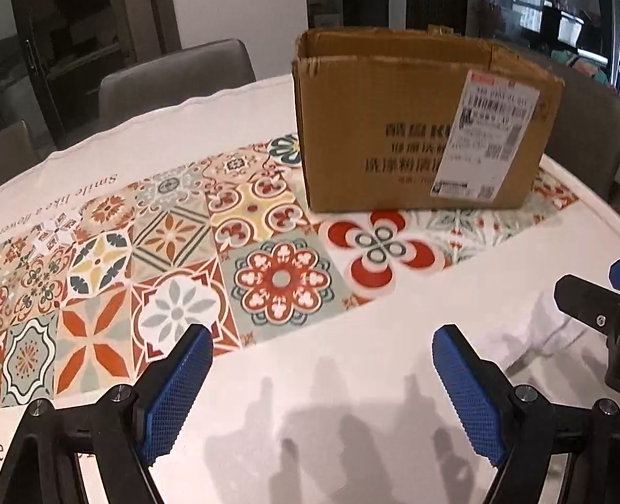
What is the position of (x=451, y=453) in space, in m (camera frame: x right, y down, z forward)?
(0.084, 0.124, 0.154)

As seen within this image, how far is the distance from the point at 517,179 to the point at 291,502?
325mm

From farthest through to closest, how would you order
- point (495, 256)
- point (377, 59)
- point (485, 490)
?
1. point (495, 256)
2. point (377, 59)
3. point (485, 490)

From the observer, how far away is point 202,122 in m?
0.497

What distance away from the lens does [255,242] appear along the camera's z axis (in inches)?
11.39

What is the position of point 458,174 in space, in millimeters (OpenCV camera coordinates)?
(133, -70, 262)

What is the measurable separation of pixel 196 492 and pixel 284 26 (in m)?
1.567

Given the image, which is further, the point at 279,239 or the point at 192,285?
the point at 279,239

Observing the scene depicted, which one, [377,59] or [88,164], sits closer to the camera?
[377,59]

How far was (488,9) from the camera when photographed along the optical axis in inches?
73.10

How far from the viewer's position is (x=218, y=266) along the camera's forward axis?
27.2cm

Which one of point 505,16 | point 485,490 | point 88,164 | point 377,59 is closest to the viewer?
point 485,490

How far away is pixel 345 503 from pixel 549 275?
24.9 cm

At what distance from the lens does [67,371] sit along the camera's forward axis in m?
0.202

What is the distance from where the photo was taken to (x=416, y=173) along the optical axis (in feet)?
0.871

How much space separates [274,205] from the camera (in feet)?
1.059

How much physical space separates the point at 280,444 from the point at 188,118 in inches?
21.24

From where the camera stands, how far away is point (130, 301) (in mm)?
251

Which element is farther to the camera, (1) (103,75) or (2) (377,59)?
(1) (103,75)

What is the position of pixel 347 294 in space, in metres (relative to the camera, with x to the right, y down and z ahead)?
(0.028, 0.032, 0.243)

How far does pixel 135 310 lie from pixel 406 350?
0.722 feet

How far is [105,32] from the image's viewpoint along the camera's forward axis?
2.264m

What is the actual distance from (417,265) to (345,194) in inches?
3.57
